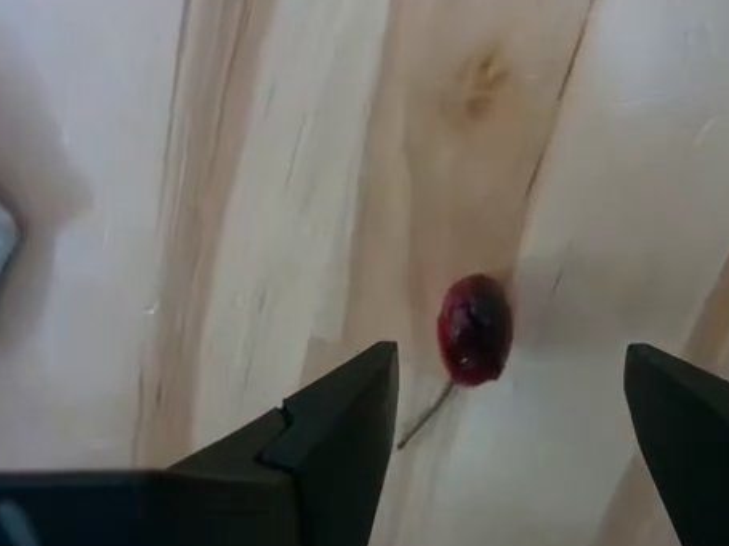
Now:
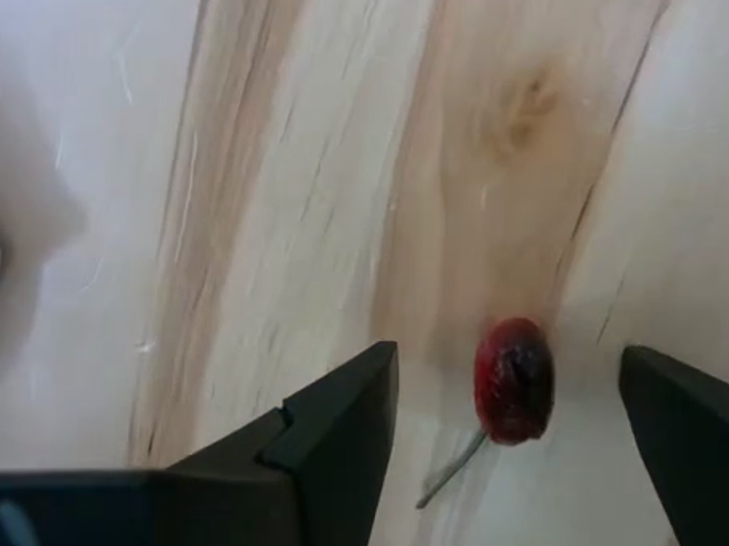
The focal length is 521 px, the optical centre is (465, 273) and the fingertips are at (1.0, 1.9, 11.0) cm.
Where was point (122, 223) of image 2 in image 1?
[125, 197]
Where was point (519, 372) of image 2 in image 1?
[478, 322]
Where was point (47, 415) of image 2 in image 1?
[66, 374]
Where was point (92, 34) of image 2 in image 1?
[88, 24]
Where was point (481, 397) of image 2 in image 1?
[445, 340]
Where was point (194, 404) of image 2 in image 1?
[195, 358]
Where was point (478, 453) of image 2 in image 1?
[449, 397]
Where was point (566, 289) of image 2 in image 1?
[521, 245]
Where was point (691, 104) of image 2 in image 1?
[628, 75]
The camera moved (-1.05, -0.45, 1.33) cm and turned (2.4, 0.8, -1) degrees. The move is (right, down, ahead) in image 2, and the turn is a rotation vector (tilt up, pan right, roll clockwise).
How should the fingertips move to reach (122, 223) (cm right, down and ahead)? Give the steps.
In image 1: (125, 197)
Lens distortion: small, but there's too little parallax to triangulate reliably
Depth by eye ≈ 14.0 cm
Right of the camera = (x − centre x) × depth / focal length = (122 − 465) × 14.0 / 521 = -9.2 cm
Down from the camera = (y − centre y) × depth / focal length = (223 − 273) × 14.0 / 521 = -1.3 cm
From the fingertips = (right, down, depth) − fingertips = (-9.2, -1.3, 14.0) − (1.0, 1.9, 11.0) = (-10.2, -3.2, 3.0) cm
Between the fingers? no
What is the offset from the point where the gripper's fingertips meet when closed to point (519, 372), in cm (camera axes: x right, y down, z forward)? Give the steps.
In image 1: (478, 322)
Lens distortion: small
Corrected for the turn = (478, 322) rotated by (-2.4, -0.8, 1) degrees = (470, 344)
Parallax in x = 470 − 519 = -49 px
Pixels from centre = 470 − 465 = 5 px
Depth = (focal length × move right − pixels from centre × move ahead) / parallax = (521 × (-1.05) − 5 × 1.33) / (-49) = (-547.05 − 6.65) / (-49) = -553.7 / (-49) = 11.3 cm
Right of the camera = (x − centre x) × depth / focal length = (519 − 465) × 11.3 / 521 = 1.2 cm
Down from the camera = (y − centre y) × depth / focal length = (372 − 273) × 11.3 / 521 = 2.1 cm
From the fingertips = (right, down, depth) − fingertips = (1.2, 2.1, 11.3) − (1.0, 1.9, 11.0) = (0.2, 0.2, 0.3) cm
Between the fingers? yes
